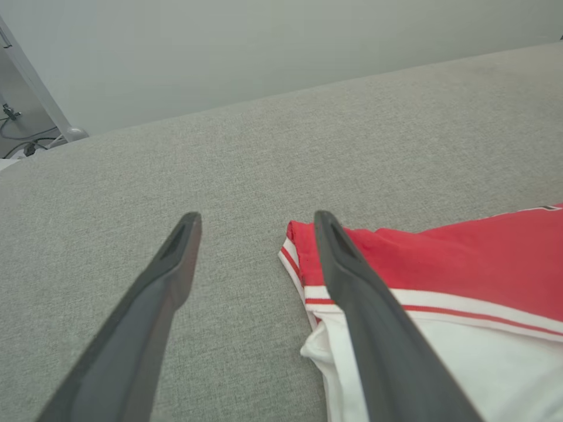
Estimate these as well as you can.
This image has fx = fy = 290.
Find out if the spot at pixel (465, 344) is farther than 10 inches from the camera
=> No.
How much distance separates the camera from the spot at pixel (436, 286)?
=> 7.2 inches.
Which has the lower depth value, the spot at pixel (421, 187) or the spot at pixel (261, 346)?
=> The spot at pixel (261, 346).
